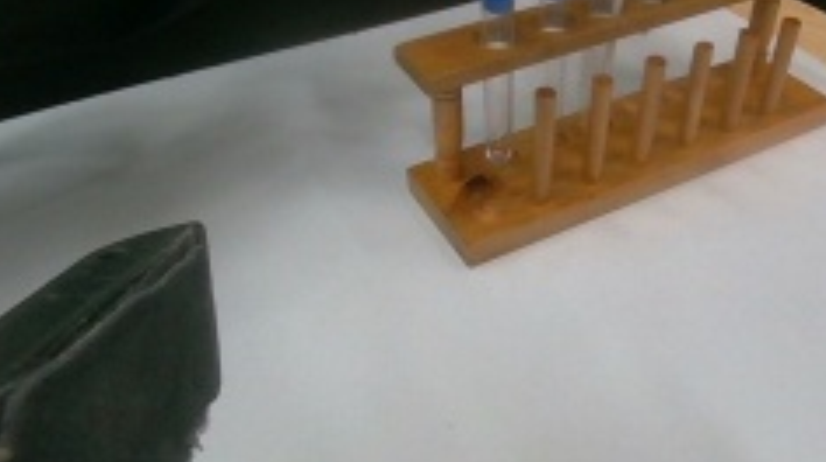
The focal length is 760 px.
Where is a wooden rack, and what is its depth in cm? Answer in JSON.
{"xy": [603, 155], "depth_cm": 37.0}
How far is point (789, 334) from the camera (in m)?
0.321
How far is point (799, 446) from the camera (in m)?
0.279
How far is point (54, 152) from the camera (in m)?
0.429
